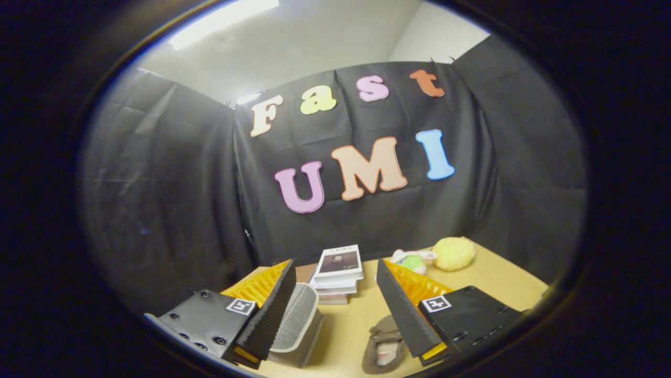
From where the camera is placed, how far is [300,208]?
40.97 inches

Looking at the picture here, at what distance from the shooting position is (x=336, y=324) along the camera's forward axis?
364 mm

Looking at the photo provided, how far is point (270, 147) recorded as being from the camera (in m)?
1.063

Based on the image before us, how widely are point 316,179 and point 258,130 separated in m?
0.629

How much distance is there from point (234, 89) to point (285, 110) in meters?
0.712

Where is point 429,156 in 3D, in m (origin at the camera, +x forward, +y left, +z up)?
(0.854, -0.506, 0.255)

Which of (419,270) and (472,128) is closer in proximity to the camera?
(419,270)

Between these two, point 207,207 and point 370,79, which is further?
point 370,79

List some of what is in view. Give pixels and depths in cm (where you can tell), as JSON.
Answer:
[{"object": "small white square marker", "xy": [240, 306], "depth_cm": 5.9}, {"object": "wooden table", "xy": [498, 283]}]

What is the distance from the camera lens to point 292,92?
3.289 ft

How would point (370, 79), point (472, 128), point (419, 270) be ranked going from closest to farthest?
point (419, 270) < point (472, 128) < point (370, 79)

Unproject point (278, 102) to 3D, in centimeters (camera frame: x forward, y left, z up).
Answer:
(103.0, 44.8, 78.1)

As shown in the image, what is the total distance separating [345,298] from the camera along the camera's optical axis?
1.492 feet

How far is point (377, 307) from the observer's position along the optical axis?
0.412m

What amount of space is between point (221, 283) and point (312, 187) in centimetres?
86.0

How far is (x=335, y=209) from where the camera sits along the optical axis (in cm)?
99.2

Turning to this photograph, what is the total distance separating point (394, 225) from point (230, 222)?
1.005 meters

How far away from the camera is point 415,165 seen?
34.48 inches
